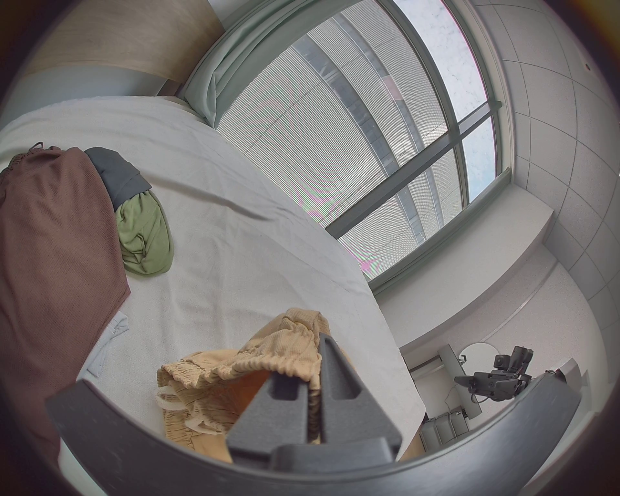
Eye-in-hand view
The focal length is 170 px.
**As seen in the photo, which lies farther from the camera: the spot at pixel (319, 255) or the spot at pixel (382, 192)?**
Seen from the camera, of the spot at pixel (319, 255) and the spot at pixel (382, 192) the further one is the spot at pixel (382, 192).

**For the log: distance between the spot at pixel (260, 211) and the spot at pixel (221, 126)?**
As the crow flies, the spot at pixel (260, 211) to the spot at pixel (221, 126) is 76.0 centimeters.

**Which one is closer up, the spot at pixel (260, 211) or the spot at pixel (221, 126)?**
Of the spot at pixel (260, 211) and the spot at pixel (221, 126), nearest the camera position is the spot at pixel (260, 211).

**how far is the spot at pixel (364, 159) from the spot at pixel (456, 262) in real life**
Between the spot at pixel (456, 262) and the spot at pixel (364, 159), the distance is 159.1 centimeters.

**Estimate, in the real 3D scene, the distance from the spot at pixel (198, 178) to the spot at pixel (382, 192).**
The distance of the spot at pixel (198, 178) from the spot at pixel (382, 192) is about 138.5 centimeters.

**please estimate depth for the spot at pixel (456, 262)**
From the look of it, the spot at pixel (456, 262) is 155.8 centimeters from the camera.

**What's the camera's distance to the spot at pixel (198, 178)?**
Seen from the camera, the spot at pixel (198, 178) lies at a depth of 40.7 centimeters.

